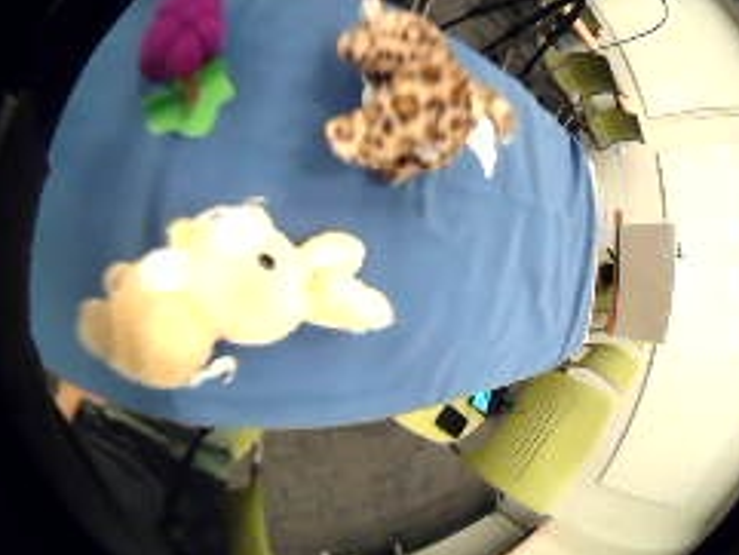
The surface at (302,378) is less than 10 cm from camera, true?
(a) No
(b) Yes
a
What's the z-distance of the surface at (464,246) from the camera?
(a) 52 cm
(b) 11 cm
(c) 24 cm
c
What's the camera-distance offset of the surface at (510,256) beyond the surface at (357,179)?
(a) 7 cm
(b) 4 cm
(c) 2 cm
a
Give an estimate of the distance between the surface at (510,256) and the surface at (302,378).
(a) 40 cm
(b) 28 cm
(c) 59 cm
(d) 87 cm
b
